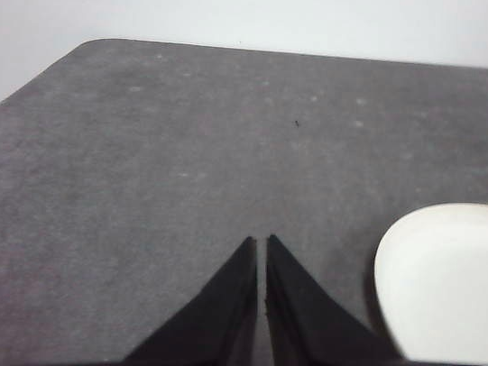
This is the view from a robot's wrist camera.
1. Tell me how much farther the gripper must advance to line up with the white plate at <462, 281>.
about 13.8 centimeters
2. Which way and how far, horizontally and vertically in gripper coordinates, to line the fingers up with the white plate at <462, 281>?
right by 14.2 centimeters, then down by 12.1 centimeters
